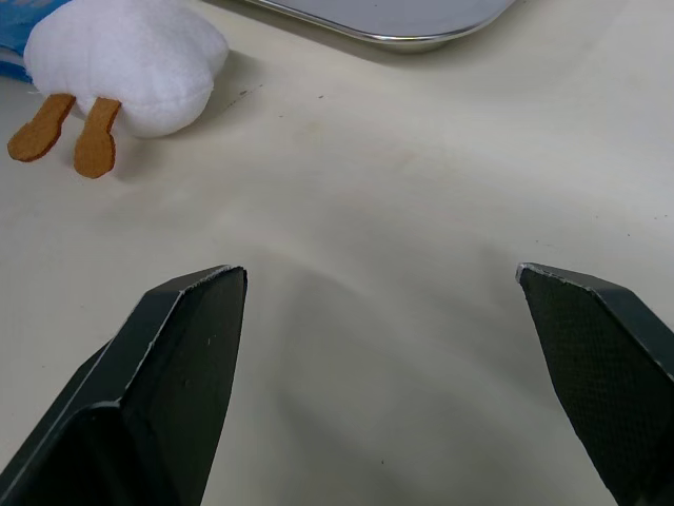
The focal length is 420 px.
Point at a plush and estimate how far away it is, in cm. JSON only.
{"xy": [137, 62], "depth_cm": 15.6}
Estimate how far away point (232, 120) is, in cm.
18.7
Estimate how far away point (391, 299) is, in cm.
12.9
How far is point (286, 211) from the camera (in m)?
0.155
